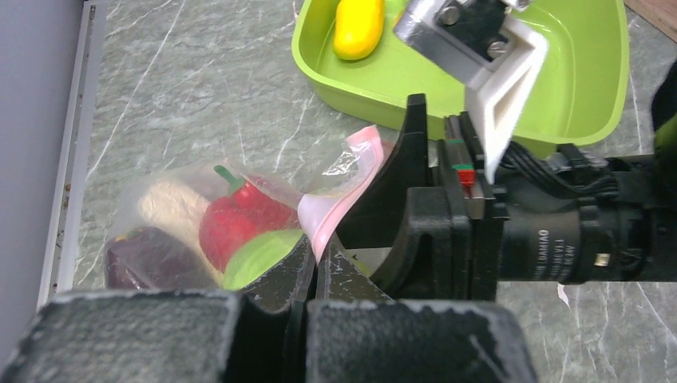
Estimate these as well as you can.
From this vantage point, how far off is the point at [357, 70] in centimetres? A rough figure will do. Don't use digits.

forty-six centimetres

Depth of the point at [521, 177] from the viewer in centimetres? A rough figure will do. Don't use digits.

fifteen centimetres

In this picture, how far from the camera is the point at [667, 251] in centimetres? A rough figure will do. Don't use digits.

thirteen centimetres

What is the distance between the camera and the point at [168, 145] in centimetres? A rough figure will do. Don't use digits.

forty-two centimetres

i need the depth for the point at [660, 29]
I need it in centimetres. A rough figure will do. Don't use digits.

forty-nine centimetres

